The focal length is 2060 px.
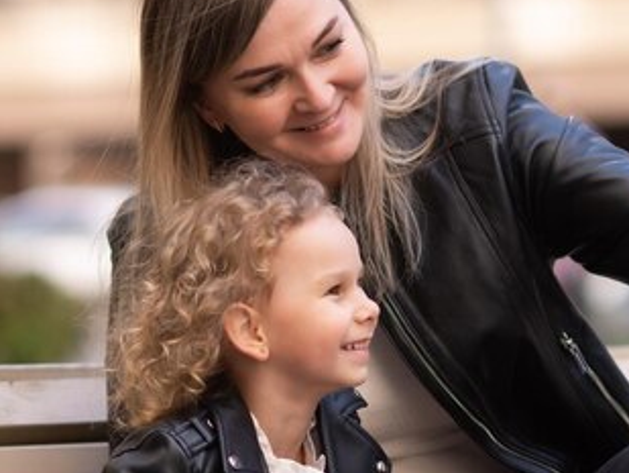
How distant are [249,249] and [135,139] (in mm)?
513

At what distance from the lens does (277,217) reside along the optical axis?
2.59 m

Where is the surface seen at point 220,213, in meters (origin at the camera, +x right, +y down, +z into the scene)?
(-0.12, -0.03, 2.62)

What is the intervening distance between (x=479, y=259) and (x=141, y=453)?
61 cm

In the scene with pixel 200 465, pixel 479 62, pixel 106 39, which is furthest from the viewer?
pixel 106 39

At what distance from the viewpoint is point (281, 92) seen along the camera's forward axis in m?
2.79

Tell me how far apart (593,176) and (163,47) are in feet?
2.02

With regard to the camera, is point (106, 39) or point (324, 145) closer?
point (324, 145)

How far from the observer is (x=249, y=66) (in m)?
2.77

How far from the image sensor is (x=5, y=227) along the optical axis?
2016 centimetres

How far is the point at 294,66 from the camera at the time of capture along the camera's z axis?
2.77 meters

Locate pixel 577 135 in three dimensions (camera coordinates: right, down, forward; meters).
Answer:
(0.37, -0.14, 2.90)

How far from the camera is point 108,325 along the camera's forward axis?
9.32 feet

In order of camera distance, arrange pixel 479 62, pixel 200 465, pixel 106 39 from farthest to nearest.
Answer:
pixel 106 39, pixel 479 62, pixel 200 465

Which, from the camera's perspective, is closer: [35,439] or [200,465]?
[200,465]

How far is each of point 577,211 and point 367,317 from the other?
41cm

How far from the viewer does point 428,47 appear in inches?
1098

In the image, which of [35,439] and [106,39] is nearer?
[35,439]

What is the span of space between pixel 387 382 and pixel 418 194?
272mm

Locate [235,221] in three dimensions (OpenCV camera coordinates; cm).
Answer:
(-10, -2, 261)

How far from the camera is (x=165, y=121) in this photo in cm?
287

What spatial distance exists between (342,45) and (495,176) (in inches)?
11.3

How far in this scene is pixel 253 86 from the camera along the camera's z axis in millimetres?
2794
